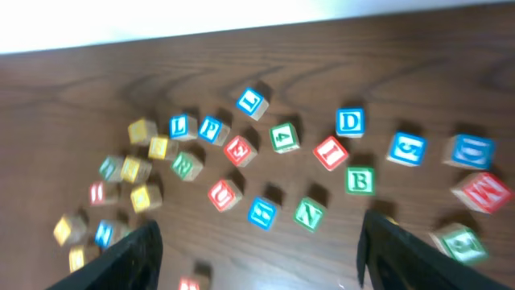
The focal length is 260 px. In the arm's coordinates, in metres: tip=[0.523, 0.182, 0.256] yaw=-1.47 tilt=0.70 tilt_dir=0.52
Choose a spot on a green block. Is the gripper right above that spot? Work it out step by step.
Green block: pixel (310, 212)
Spot straight below the gripper: (318, 210)
Gap right in the picture ~ -0.010 m
Gap up in the picture ~ -0.002 m
Picture right, in the arm's axes = (cos(yaw), sin(yaw)) = (cos(-1.47), sin(-1.47)) = (0.101, -0.995)
Picture up, in the arm's axes = (-sin(yaw), cos(yaw)) = (0.995, 0.101)
Move = gap right * picture right + gap up * picture up = -0.010 * (0.101, -0.995) + (-0.002) * (0.995, 0.101) = (-0.003, 0.010) m
Goal = tip + move = (0.523, 0.182) + (-0.003, 0.010) = (0.520, 0.192) m
Distance to move = sqrt((-0.003)**2 + 0.010**2) = 0.010 m
Lined up (within 0.02 m)? 0.010 < 0.02, so yes
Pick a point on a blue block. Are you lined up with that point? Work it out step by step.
Blue block: pixel (263, 209)
Spot straight below the gripper: (318, 210)
Gap right in the picture ~ -0.067 m
Gap up in the picture ~ 0.000 m
Picture right, in the arm's axes = (cos(yaw), sin(yaw)) = (cos(-1.47), sin(-1.47)) = (0.101, -0.995)
Picture up, in the arm's axes = (-sin(yaw), cos(yaw)) = (0.995, 0.101)
Move = gap right * picture right + gap up * picture up = -0.067 * (0.101, -0.995) + 0.000 * (0.995, 0.101) = (-0.007, 0.067) m
Goal = tip + move = (0.523, 0.182) + (-0.007, 0.067) = (0.516, 0.249) m
Distance to move = sqrt((-0.007)**2 + 0.067**2) = 0.067 m
Lined up (within 0.02 m)? 0.067 >= 0.02, so no
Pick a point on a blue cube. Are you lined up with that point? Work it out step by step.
Blue cube: pixel (349, 115)
Spot straight below the gripper: (318, 210)
Gap right in the picture ~ 0.041 m
Gap up in the picture ~ 0.110 m
Picture right, in the arm's axes = (cos(yaw), sin(yaw)) = (cos(-1.47), sin(-1.47)) = (0.101, -0.995)
Picture up, in the arm's axes = (-sin(yaw), cos(yaw)) = (0.995, 0.101)
Move = gap right * picture right + gap up * picture up = 0.041 * (0.101, -0.995) + 0.110 * (0.995, 0.101) = (0.114, -0.030) m
Goal = tip + move = (0.523, 0.182) + (0.114, -0.030) = (0.637, 0.152) m
Distance to move = sqrt(0.114**2 + (-0.030)**2) = 0.118 m
Lined up (within 0.02 m)? 0.118 >= 0.02, so no
